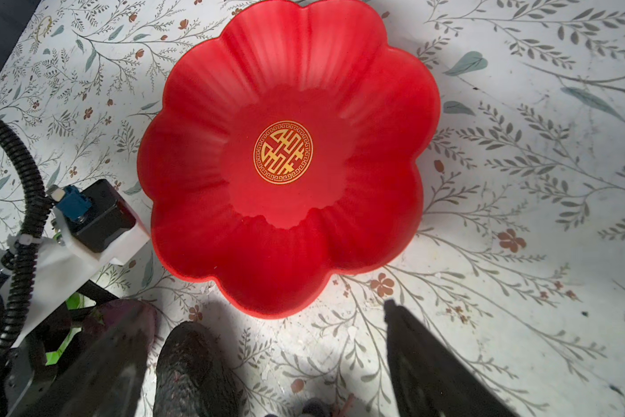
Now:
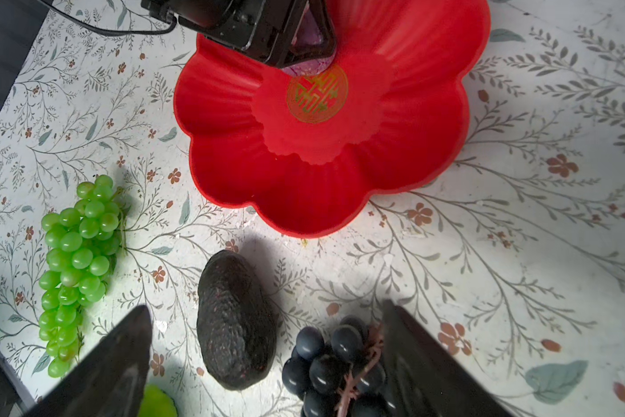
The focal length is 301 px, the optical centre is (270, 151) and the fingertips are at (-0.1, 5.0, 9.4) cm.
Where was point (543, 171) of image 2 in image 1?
[495, 245]
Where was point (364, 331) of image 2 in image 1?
out of view
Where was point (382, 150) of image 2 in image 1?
[346, 218]
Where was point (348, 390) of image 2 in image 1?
out of view
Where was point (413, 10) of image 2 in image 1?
[371, 82]
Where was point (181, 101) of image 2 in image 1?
[144, 157]
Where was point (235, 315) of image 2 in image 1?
[194, 403]
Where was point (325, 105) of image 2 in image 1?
[291, 165]
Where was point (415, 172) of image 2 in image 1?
[376, 248]
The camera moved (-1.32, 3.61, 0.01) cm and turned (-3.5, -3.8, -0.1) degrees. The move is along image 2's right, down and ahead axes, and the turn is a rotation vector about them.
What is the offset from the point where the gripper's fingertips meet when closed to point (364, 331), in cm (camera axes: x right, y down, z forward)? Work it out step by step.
In image 1: out of view, so can't triangulate
Estimated depth: about 19.5 cm
Right of the camera: about 6.2 cm
Down from the camera: about 11.0 cm
Offset = (right, down, depth) - fingertips = (6.2, 11.0, 19.5) - (-0.1, 5.0, 9.4) = (6.3, 6.0, 10.1) cm
Between the fingers? no
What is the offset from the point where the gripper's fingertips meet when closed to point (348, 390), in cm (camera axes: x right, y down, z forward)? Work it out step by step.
In image 1: out of view, so can't triangulate
Estimated depth: about 16.9 cm
Right of the camera: about 4.4 cm
Down from the camera: about 12.7 cm
Offset = (right, down, depth) - fingertips = (4.4, 12.7, 16.9) - (-0.1, 5.0, 9.4) = (4.5, 7.7, 7.5) cm
Between the fingers? no
